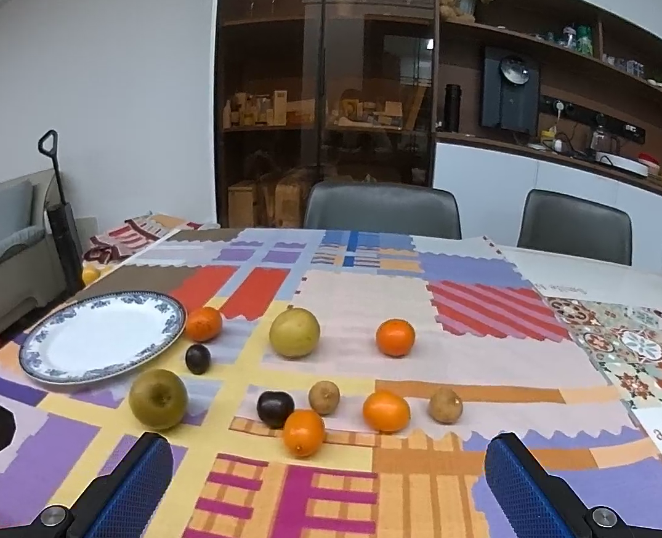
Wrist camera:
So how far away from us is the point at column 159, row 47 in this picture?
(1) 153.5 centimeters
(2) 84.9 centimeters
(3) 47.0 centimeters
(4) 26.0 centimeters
1
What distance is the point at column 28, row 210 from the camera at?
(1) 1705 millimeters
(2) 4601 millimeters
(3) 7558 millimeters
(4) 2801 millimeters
1
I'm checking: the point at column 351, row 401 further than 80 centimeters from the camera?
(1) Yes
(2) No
2
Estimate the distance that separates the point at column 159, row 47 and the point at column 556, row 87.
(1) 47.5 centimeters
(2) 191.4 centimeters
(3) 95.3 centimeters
2
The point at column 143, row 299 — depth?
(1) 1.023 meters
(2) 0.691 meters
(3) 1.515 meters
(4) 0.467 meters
4
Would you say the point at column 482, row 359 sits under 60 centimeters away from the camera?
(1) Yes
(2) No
1
